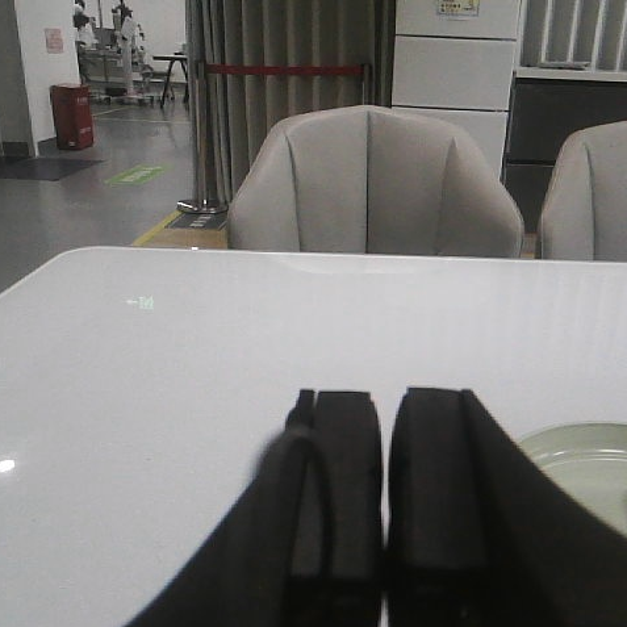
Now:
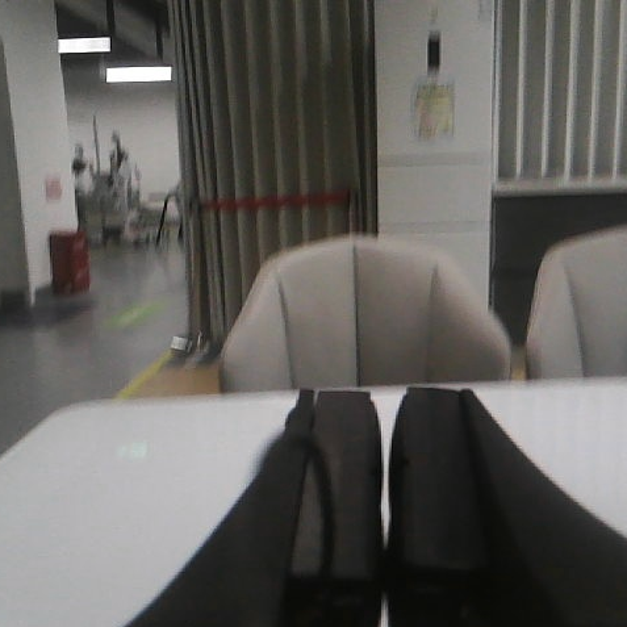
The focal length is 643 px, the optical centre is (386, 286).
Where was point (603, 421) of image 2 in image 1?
[612, 299]
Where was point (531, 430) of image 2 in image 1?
[539, 303]
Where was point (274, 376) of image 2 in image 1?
[282, 238]
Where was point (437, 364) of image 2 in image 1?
[445, 239]
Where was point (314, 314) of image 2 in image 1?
[325, 179]
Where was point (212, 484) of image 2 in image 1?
[220, 327]
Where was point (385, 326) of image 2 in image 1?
[396, 197]
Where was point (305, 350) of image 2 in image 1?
[314, 215]
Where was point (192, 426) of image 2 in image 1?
[200, 274]
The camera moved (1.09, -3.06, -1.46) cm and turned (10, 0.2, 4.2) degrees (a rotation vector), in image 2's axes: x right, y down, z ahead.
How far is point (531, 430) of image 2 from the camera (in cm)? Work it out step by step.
Same point in image 1: (539, 303)
Lens distortion: small
Without the rotation = (539, 303) rotated by (-10, -0.2, -4.2) degrees = (544, 405)
Parallax in y = 405 - 430 = -25 px
Pixels from centre = 405 - 286 = 119 px
Depth = (focal length · move down - pixels from centre · move ahead) / parallax = (643 · (-3.06) - 119 · (-1.46)) / (-25) = (-1967.58 - (-173.74)) / (-25) = -1793.84 / (-25) = 71.8 cm
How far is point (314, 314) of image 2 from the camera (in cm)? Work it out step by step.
Same point in image 1: (325, 179)
Lens distortion: small
Without the rotation = (325, 179) rotated by (-10, -0.2, -4.2) degrees = (320, 297)
Parallax in y = 297 - 314 = -17 px
Pixels from centre = 297 - 286 = 11 px
Depth = (focal length · move down - pixels from centre · move ahead) / parallax = (643 · (-3.06) - 11 · (-1.46)) / (-17) = (-1967.58 - (-16.06)) / (-17) = -1951.52 / (-17) = 114.8 cm
